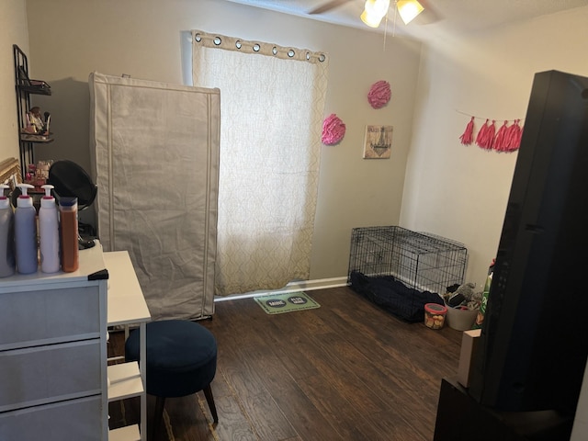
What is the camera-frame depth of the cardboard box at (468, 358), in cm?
107.6
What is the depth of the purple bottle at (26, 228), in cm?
126.9
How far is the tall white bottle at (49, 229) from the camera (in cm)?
129.4
